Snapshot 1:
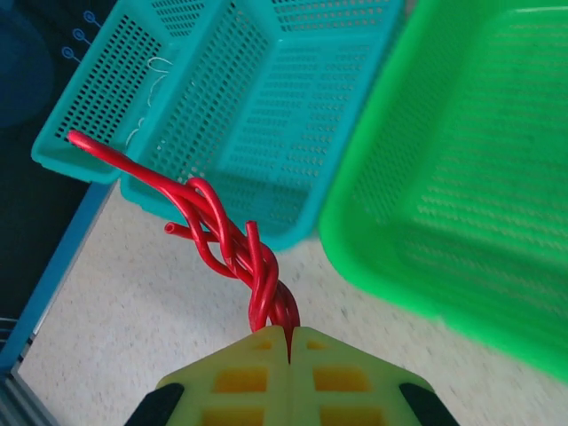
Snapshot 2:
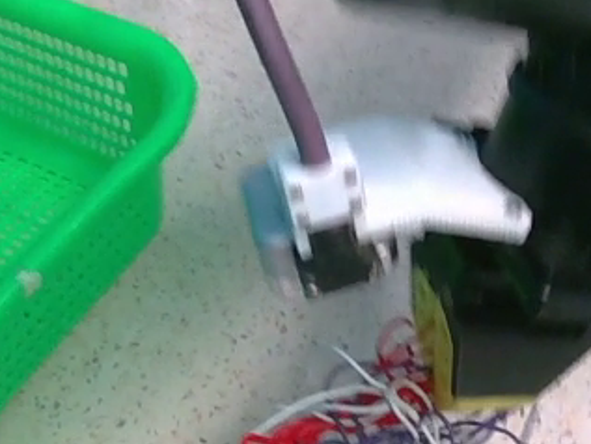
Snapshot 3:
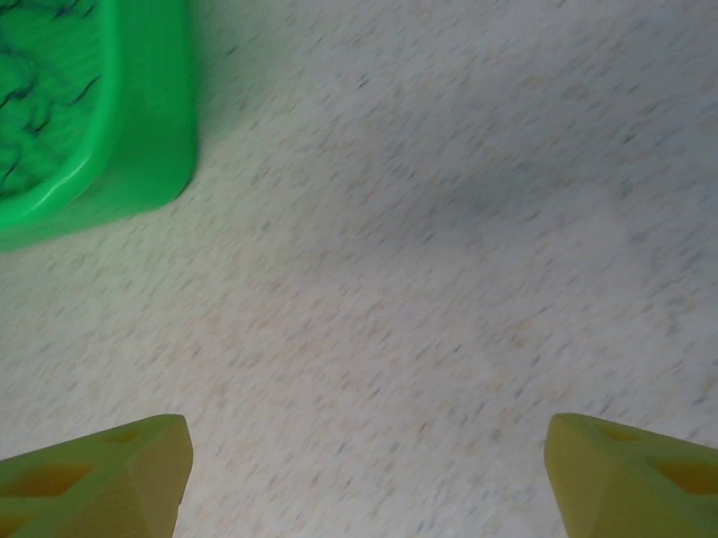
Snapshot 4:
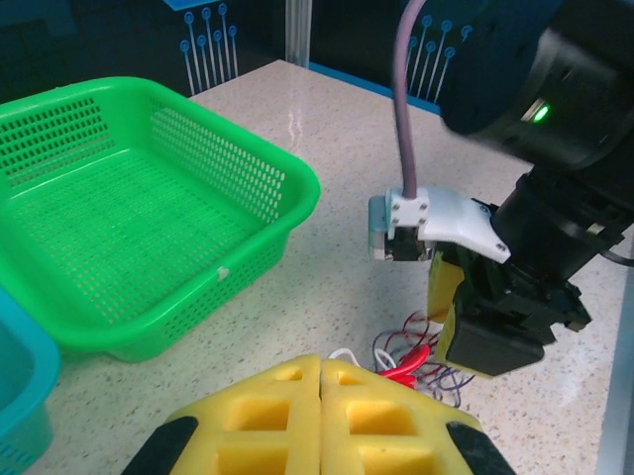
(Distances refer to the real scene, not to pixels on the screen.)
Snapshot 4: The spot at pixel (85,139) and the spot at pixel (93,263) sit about 8 inches from each other.
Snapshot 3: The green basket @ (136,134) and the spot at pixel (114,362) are 6 inches apart.
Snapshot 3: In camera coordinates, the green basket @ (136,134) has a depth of 9 inches.
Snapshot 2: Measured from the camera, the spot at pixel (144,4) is 23 inches away.
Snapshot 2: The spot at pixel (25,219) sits 17 inches from the camera.
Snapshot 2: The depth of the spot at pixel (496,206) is 8 inches.
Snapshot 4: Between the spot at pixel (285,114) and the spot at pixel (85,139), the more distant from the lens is the spot at pixel (285,114).
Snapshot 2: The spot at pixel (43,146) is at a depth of 19 inches.
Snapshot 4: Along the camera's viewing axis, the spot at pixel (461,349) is 9 inches out.
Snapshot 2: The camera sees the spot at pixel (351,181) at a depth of 8 inches.
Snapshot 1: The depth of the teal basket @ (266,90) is 20 inches.
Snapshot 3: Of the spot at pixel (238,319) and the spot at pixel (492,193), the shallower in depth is the spot at pixel (492,193).
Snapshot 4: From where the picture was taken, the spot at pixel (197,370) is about 13 inches away.
